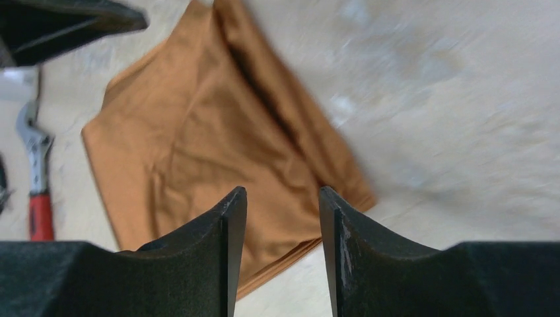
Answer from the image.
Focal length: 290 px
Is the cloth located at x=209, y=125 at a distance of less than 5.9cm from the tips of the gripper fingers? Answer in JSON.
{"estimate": false}
